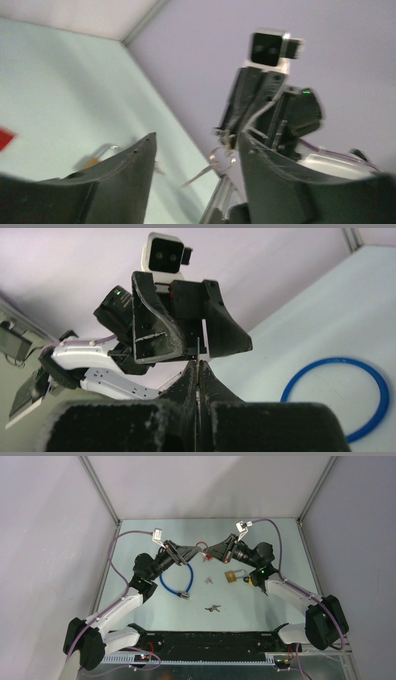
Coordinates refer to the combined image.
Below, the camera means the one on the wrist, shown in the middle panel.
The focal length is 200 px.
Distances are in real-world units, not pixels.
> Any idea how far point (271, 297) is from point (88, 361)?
roughly 63.3 cm
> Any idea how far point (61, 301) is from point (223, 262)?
roughly 56.6 cm
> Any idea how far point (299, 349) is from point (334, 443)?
roughly 55.5 cm
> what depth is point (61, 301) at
roughly 68.0 cm
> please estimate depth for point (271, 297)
roughly 74.8 cm
